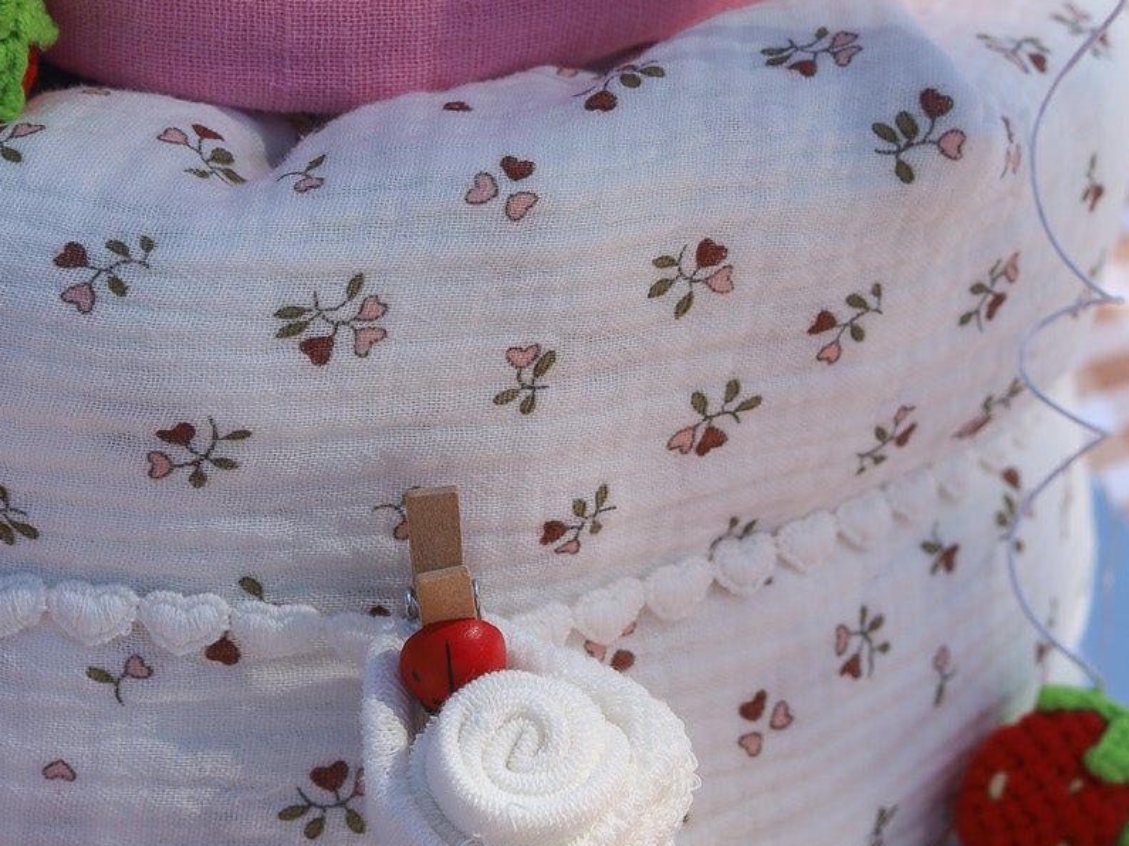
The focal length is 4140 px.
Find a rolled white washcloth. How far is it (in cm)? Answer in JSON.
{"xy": [527, 797], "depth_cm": 89.6}
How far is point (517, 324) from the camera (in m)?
0.943
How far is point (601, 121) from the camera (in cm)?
96.2
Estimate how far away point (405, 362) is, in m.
0.936
